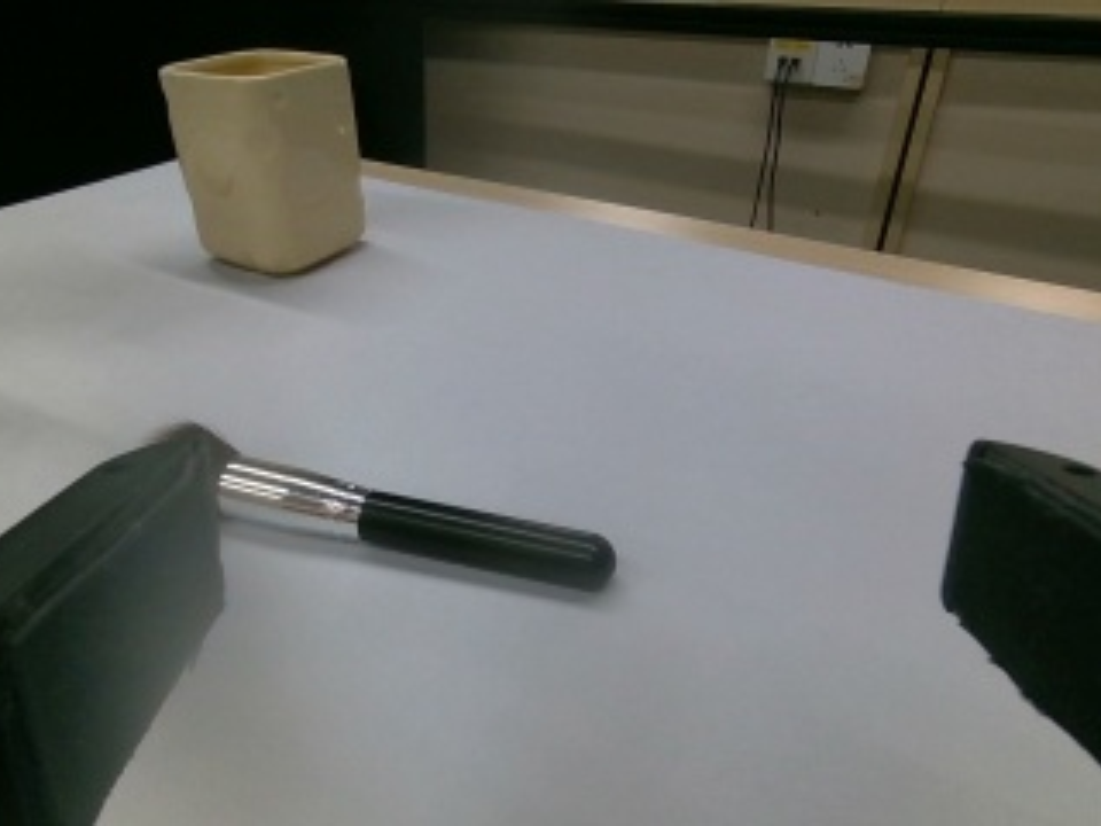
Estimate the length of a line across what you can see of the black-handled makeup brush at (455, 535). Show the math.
Real size ≈ 12.8 cm
Endpoints: (226, 474), (608, 577)
Apparent size = √((608 − 226)² + (577 − 474)²) = 396 px
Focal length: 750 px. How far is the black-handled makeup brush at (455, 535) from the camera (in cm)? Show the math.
Distance = focal length × real size ÷ apparent size = 750 × 12.8 ÷ 396 = 24.2 cm
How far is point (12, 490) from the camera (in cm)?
27.1
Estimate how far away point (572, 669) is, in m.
0.20
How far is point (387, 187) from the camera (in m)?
0.57
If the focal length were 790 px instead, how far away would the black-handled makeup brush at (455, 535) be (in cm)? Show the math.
Distance = focal length × real size ÷ apparent size = 790 × 12.8 ÷ 396 = 25.5 cm
